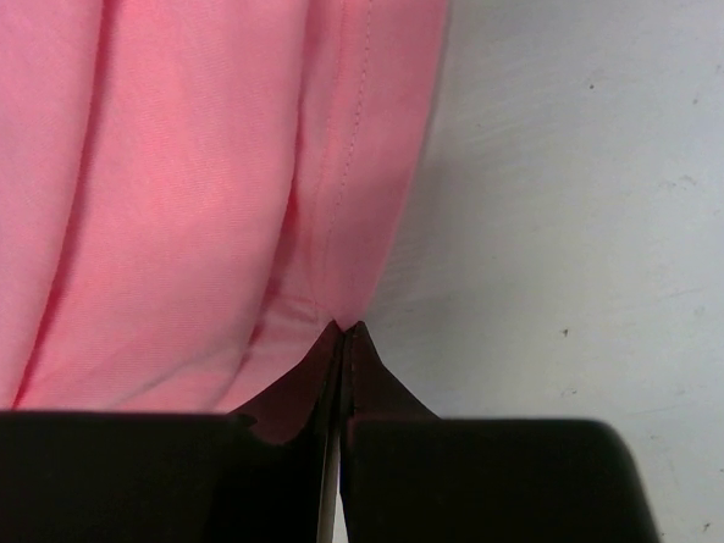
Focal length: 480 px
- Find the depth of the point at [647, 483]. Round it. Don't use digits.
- nineteen centimetres
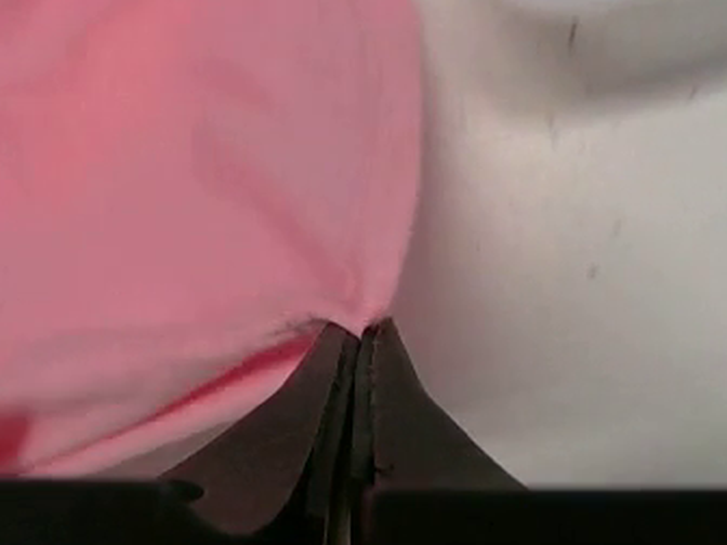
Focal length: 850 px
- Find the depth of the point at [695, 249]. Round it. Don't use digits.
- thirty-six centimetres
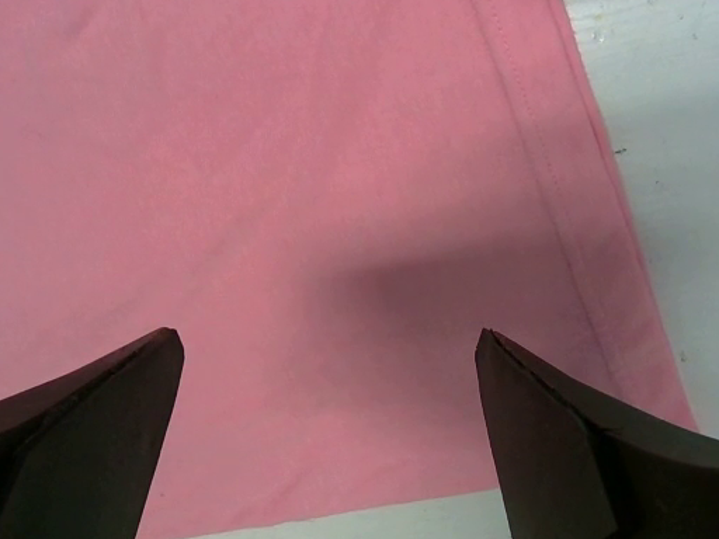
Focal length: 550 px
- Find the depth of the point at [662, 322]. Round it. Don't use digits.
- twenty-one centimetres
